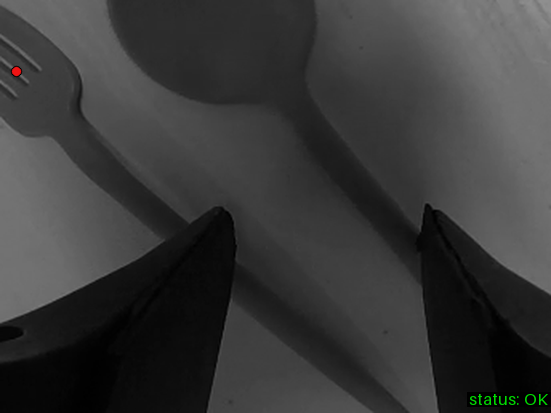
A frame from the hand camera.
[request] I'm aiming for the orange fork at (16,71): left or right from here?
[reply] Left.
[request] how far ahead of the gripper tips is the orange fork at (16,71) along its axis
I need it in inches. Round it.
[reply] 1 in.
